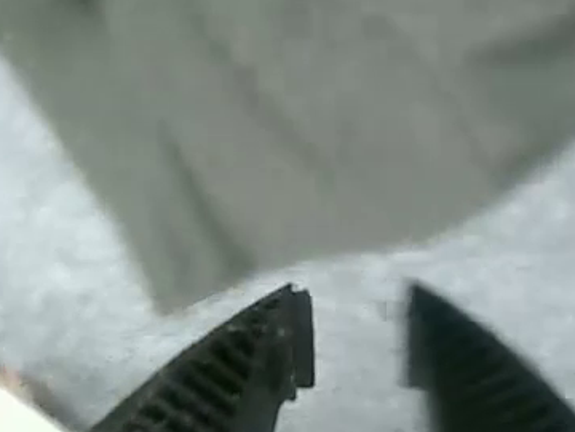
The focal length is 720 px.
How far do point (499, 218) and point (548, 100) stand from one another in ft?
0.122

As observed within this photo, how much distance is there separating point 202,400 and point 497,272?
132mm

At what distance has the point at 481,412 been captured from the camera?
98 mm

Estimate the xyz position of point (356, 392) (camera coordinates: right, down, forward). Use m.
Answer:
(0.023, 0.059, 0.244)

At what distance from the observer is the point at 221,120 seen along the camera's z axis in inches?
7.96

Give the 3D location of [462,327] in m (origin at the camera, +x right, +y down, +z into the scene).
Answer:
(0.029, 0.019, 0.120)

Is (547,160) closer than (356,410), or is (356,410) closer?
(547,160)

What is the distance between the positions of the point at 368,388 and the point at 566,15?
0.134 meters

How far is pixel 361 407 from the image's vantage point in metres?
0.247

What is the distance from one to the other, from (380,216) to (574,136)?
58 mm

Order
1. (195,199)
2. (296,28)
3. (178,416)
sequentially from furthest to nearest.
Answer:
(195,199), (296,28), (178,416)

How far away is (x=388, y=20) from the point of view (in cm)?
18.1

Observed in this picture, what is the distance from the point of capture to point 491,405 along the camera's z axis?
0.099 m

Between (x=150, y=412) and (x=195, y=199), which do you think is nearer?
(x=150, y=412)

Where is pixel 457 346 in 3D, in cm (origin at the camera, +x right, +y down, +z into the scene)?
(2.7, 2.1, 11.5)

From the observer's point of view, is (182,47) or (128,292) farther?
(128,292)

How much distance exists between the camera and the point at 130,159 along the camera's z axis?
212mm

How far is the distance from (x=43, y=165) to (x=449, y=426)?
0.520 ft

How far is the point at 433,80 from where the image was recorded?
0.614 feet

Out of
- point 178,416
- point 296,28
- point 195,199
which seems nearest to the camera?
point 178,416

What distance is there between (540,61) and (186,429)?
0.132 m

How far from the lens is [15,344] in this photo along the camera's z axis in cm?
25.3

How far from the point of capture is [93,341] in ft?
0.811
